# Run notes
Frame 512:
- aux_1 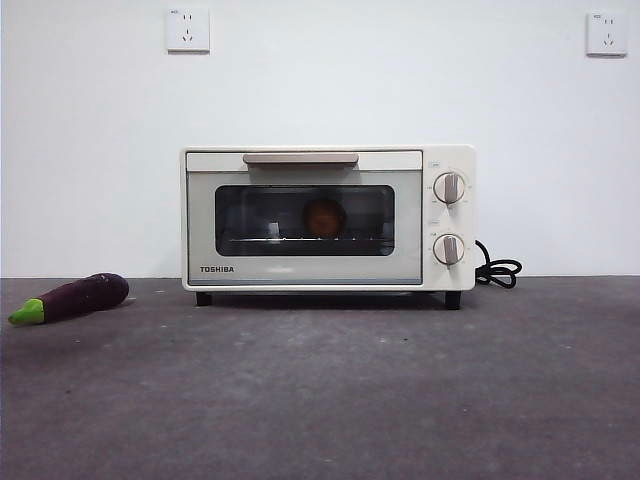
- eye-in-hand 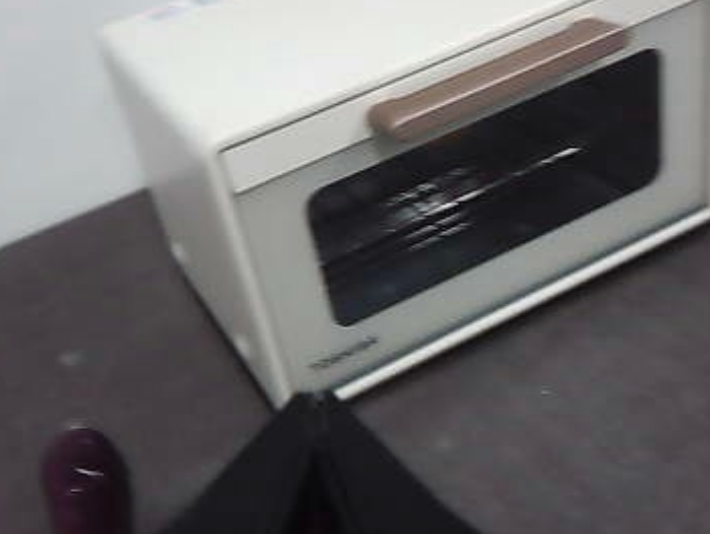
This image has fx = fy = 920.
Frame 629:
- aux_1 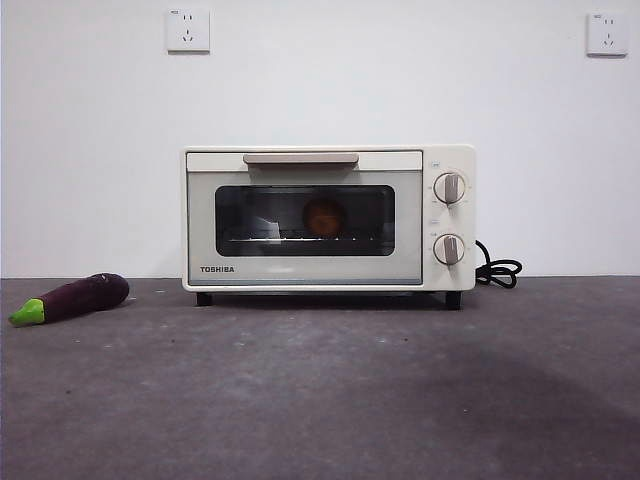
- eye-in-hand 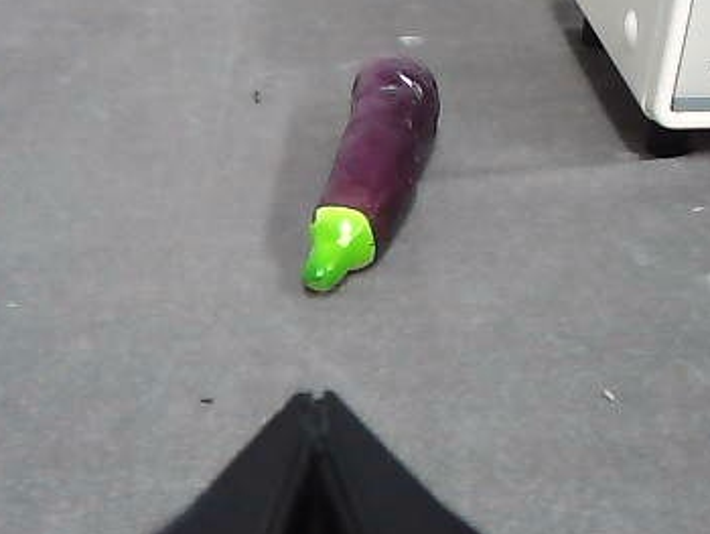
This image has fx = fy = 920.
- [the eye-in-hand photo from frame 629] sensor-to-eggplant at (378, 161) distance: 38.6 centimetres.
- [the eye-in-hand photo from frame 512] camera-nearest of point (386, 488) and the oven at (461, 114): Point (386, 488).
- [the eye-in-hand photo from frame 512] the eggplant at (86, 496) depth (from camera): 48.9 centimetres.
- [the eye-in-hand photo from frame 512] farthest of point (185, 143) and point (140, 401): Point (140, 401).
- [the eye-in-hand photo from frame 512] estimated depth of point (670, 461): 48.0 centimetres.
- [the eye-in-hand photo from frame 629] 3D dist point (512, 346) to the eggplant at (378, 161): 10.1 centimetres.
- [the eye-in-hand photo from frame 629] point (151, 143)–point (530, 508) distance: 28.5 centimetres.
